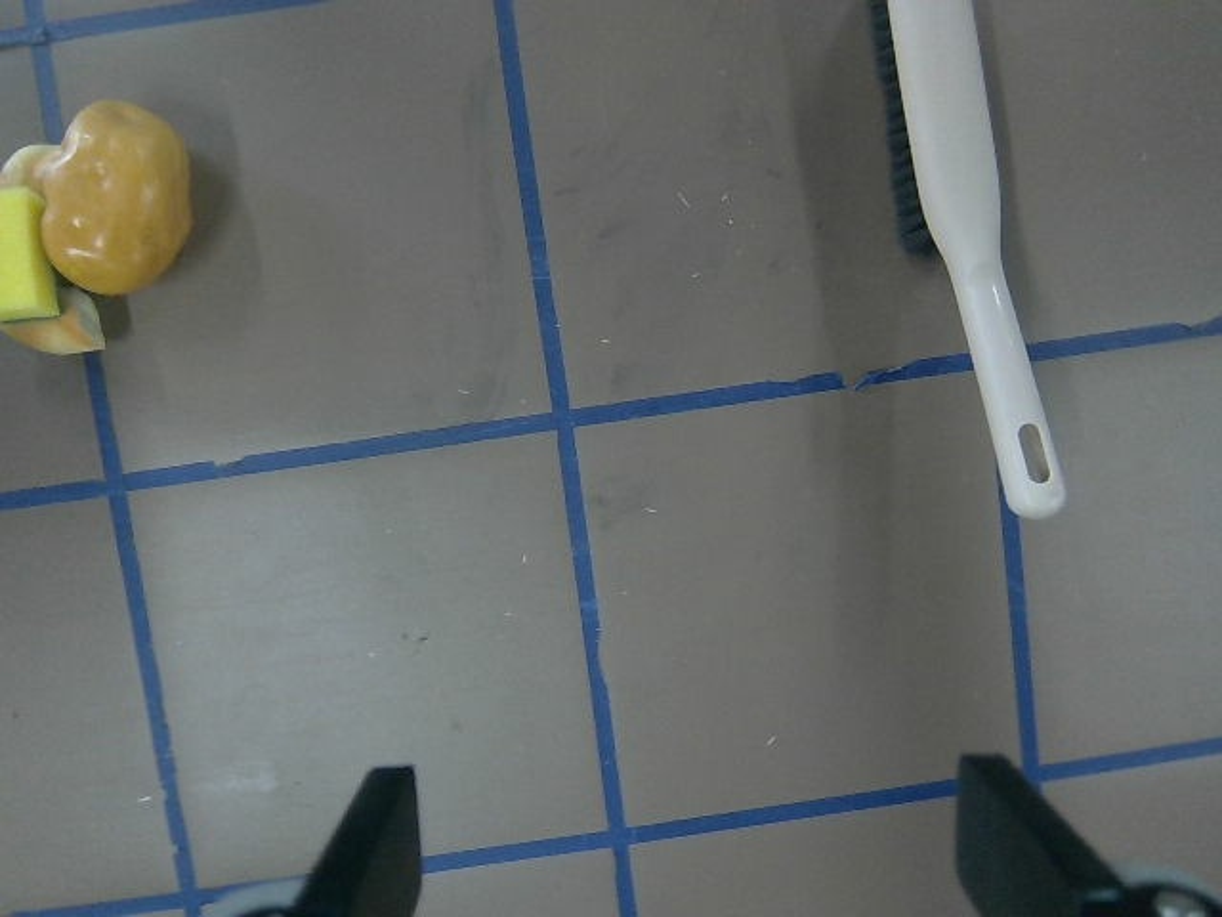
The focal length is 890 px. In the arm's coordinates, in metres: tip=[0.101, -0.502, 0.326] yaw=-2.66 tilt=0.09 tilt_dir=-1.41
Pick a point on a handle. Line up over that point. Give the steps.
Handle: at (1028, 463)
Going straight down, the gripper lands at: (626, 555)
Offset right in the image: about 0.184 m
Offset up in the image: about 0.048 m
Image right, in the arm's axes = (cos(yaw), sin(yaw)) = (cos(-2.66), sin(-2.66)) = (-0.886, -0.463)
Image up, in the arm's axes = (-sin(yaw), cos(yaw)) = (0.463, -0.886)
Move = offset right * image right + offset up * image up = 0.184 * (-0.886, -0.463) + 0.048 * (0.463, -0.886) = (-0.141, -0.128) m
Target = tip + move = (0.101, -0.502) + (-0.141, -0.128) = (-0.040, -0.630) m
Length of the move = sqrt((-0.141)^2 + (-0.128)^2) = 0.190 m
Already lined up (within 0.02 m)? 0.190 >= 0.02, so no
